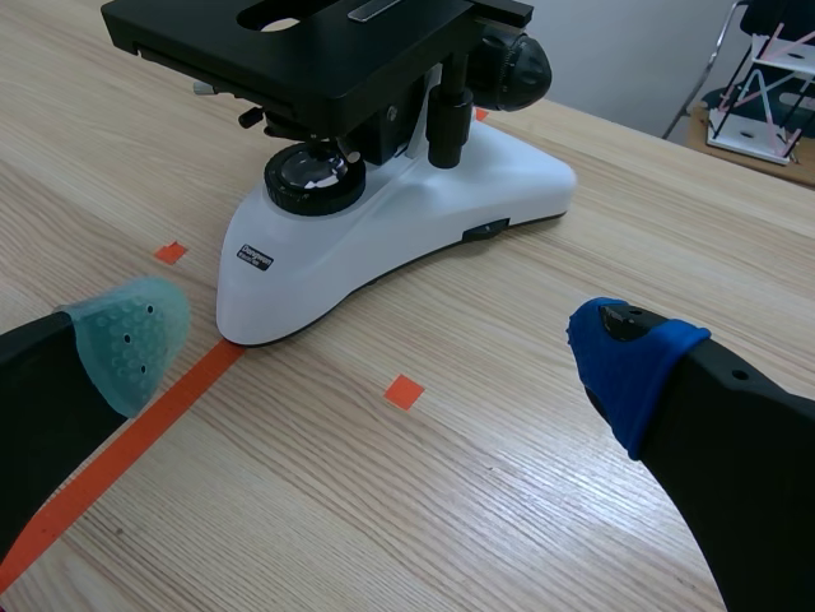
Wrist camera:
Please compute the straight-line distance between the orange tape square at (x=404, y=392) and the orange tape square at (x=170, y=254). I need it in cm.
21.4
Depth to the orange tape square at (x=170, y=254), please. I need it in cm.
38.1
